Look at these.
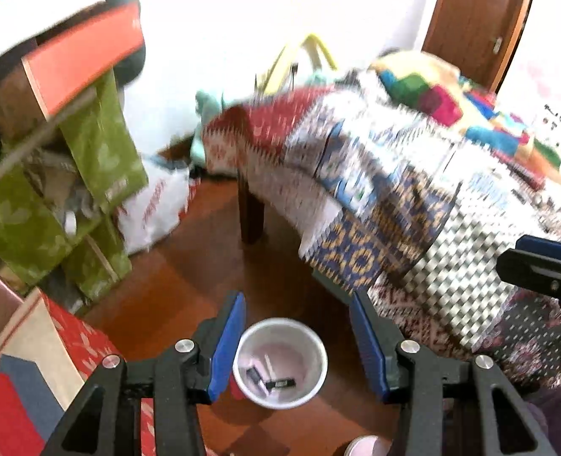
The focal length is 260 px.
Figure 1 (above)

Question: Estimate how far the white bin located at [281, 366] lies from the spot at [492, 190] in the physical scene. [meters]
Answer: 0.644 m

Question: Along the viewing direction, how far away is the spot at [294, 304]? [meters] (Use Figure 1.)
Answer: 0.737 m or so.

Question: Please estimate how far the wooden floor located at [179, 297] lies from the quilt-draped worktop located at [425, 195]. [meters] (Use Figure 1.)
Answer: Roughly 0.687 m in a straight line.

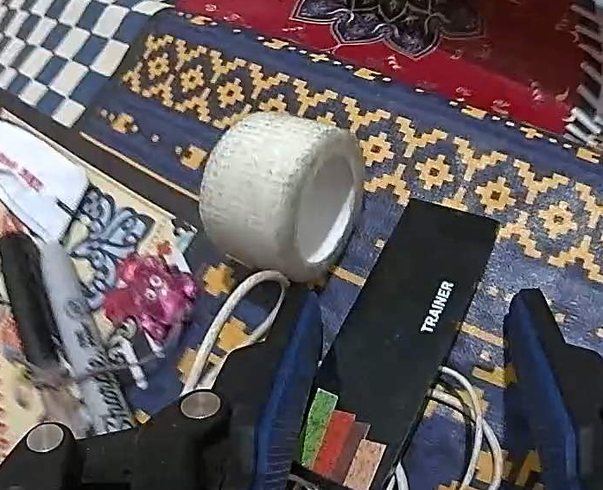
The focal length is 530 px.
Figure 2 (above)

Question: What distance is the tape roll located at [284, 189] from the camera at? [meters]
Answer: Approximately 0.108 m.

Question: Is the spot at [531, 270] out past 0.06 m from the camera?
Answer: Yep.

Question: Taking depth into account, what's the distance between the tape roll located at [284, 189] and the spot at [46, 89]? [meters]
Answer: 0.145 m

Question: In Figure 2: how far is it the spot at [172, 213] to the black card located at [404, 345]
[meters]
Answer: They're about 0.078 m apart.

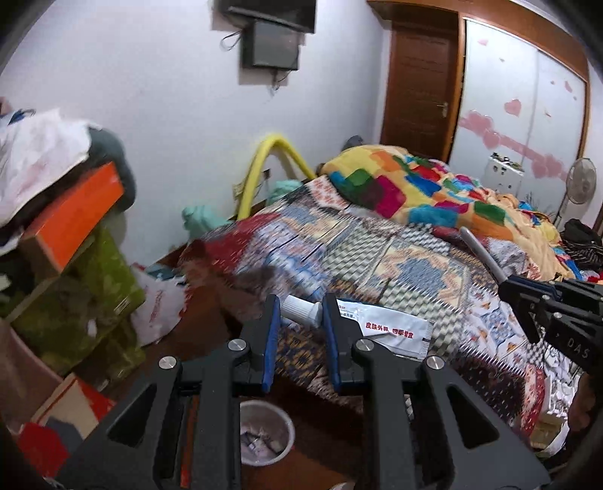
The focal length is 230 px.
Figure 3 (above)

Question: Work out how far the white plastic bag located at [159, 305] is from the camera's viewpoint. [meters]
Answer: I'd estimate 0.756 m.

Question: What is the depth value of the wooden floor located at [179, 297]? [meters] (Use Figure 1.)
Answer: The camera is 0.717 m from the wooden floor located at [179, 297].

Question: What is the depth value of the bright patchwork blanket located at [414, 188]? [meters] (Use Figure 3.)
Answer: 0.815 m or so.

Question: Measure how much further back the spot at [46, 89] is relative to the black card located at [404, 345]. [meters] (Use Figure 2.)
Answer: Estimated 0.076 m.

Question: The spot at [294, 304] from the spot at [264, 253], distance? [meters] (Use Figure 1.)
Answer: ~0.197 m

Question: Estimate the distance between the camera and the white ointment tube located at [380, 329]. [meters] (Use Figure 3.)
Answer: The white ointment tube located at [380, 329] sits about 0.128 m away.

